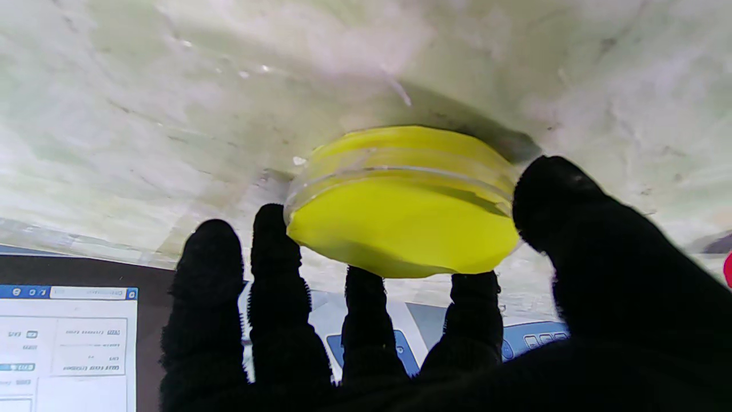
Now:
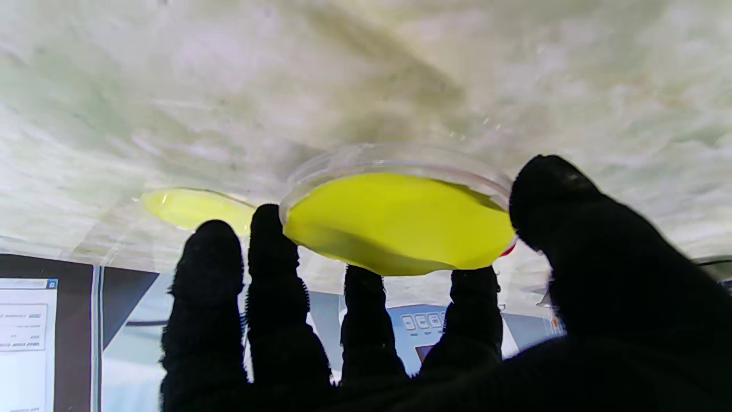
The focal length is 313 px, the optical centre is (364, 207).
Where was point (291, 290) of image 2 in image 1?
on the gripper
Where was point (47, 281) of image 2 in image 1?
[126, 291]
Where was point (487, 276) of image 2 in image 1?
on the gripper
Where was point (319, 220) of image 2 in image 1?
moved
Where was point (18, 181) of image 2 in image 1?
[99, 128]
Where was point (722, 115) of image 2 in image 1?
out of view
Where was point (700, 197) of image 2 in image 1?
out of view
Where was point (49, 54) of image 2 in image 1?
out of view
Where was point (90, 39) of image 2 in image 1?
out of view
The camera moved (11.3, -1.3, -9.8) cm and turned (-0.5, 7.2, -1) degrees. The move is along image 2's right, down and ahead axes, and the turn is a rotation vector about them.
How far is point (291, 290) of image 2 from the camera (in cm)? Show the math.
Same point in image 1: it moves with the camera, so can't triangulate
Depth ~ 11.4 cm
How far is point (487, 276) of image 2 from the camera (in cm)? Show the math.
Same point in image 1: it moves with the camera, so can't triangulate
Depth ~ 12.6 cm
